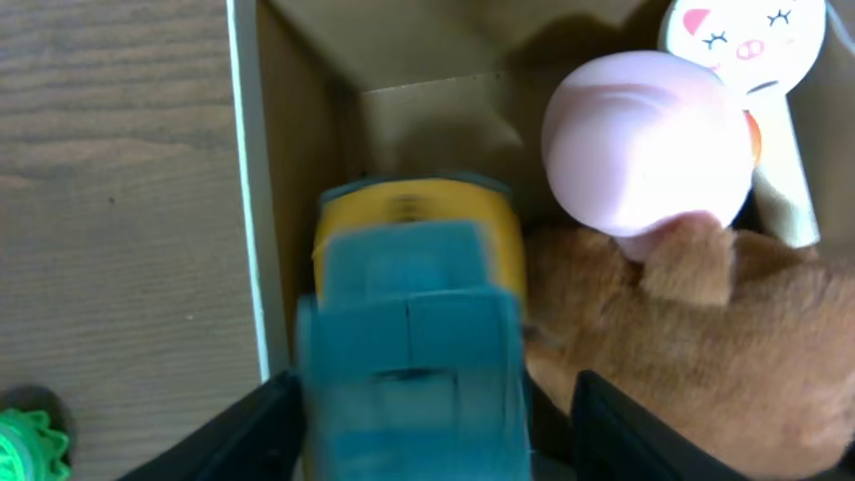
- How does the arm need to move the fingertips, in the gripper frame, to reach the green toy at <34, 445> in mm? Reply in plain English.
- The displacement from the fingertips to the green toy at <34, 445> in the end-effector frame is 182 millimeters to the left, 100 millimeters down and 65 millimeters forward.
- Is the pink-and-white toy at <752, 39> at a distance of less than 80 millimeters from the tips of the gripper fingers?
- no
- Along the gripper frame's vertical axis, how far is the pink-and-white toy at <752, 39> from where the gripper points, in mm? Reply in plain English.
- In the tool frame, the vertical correction needed to align with the pink-and-white toy at <752, 39> is 70 millimeters up.
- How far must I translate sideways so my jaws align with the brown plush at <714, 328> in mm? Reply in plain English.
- I need to move sideways to line up with the brown plush at <714, 328>, and the move is 78 millimeters to the right.
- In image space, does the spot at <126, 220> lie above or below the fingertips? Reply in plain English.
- The spot at <126, 220> appears above the fingertips in the picture.
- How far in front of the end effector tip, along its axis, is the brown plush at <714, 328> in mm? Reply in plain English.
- For the fingertips to be even with the brown plush at <714, 328>, the arm must advance 25 millimeters.
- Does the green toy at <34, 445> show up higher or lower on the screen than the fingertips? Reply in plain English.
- The green toy at <34, 445> is lower in the camera image.
